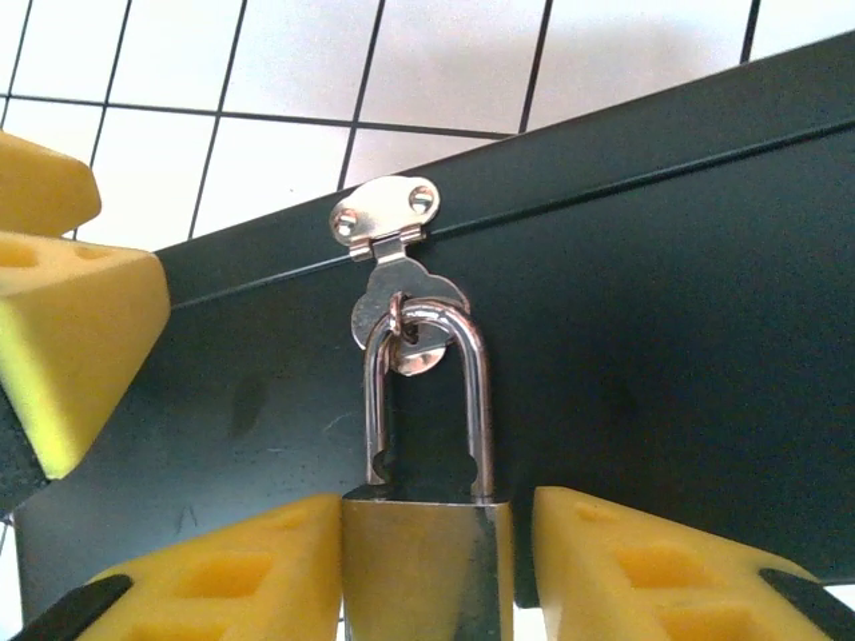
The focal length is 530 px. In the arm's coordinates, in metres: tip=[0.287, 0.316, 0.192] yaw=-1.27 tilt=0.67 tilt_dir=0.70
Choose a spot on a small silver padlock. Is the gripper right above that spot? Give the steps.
Small silver padlock: at (425, 568)
Where the gripper would land: (438, 520)
Offset right in the image ≈ 0.002 m
Offset up in the image ≈ -0.005 m
Image right, in the arm's axes = (cos(yaw), sin(yaw)) = (cos(-1.27), sin(-1.27)) = (0.296, -0.955)
Image up, in the arm's axes = (-sin(yaw), cos(yaw)) = (0.955, 0.296)
Move = offset right × image right + offset up × image up = 0.002 × (0.296, -0.955) + (-0.005) × (0.955, 0.296) = (-0.004, -0.003) m
Goal = tip + move = (0.287, 0.316) + (-0.004, -0.003) = (0.283, 0.313) m
Distance to move = √((-0.004)² + (-0.003)²) = 0.005 m
Lined up (within 0.02 m)? 0.005 < 0.02, so yes
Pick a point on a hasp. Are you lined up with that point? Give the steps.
Hasp: at (385, 214)
Where the gripper would land: (438, 520)
Offset right in the image ≈ -0.008 m
Offset up in the image ≈ 0.057 m
Image right, in the arm's axes = (cos(yaw), sin(yaw)) = (cos(-1.27), sin(-1.27)) = (0.296, -0.955)
Image up, in the arm's axes = (-sin(yaw), cos(yaw)) = (0.955, 0.296)
Move = offset right × image right + offset up × image up = -0.008 × (0.296, -0.955) + 0.057 × (0.955, 0.296) = (0.052, 0.025) m
Goal = tip + move = (0.287, 0.316) + (0.052, 0.025) = (0.339, 0.341) m
Distance to move = √(0.052² + 0.025²) = 0.058 m
Lined up (within 0.02 m)? 0.058 ≥ 0.02, so no
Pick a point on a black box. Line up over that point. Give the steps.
Black box: at (668, 294)
Where the gripper would land: (438, 520)
Offset right in the image ≈ 0.040 m
Offset up in the image ≈ 0.038 m
Image right, in the arm's axes = (cos(yaw), sin(yaw)) = (cos(-1.27), sin(-1.27)) = (0.296, -0.955)
Image up, in the arm's axes = (-sin(yaw), cos(yaw)) = (0.955, 0.296)
Move = offset right × image right + offset up × image up = 0.040 × (0.296, -0.955) + 0.038 × (0.955, 0.296) = (0.048, -0.027) m
Goal = tip + move = (0.287, 0.316) + (0.048, -0.027) = (0.335, 0.289) m
Distance to move = √(0.048² + (-0.027)²) = 0.055 m
Lined up to begin with (within 0.02 m)? 0.055 ≥ 0.02, so no
